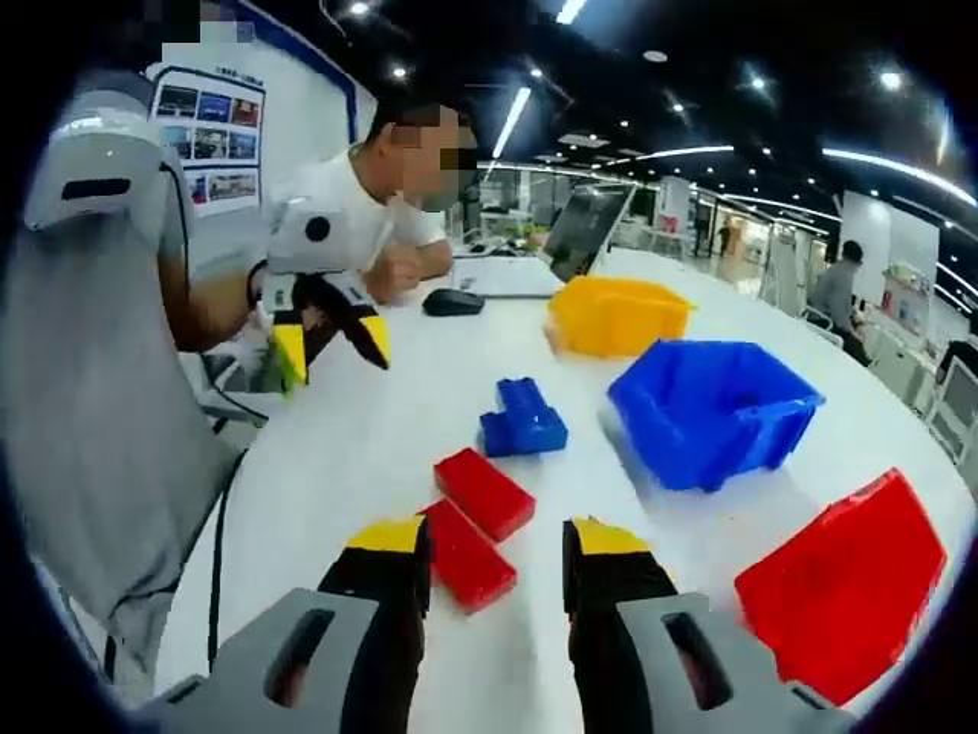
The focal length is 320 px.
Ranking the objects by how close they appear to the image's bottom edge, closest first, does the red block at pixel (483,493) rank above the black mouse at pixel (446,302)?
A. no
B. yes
B

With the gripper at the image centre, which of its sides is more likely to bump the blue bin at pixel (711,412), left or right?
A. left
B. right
B

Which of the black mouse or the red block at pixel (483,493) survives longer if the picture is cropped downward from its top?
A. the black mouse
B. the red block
B

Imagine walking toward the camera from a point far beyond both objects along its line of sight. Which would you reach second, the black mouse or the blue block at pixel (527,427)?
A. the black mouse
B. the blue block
B

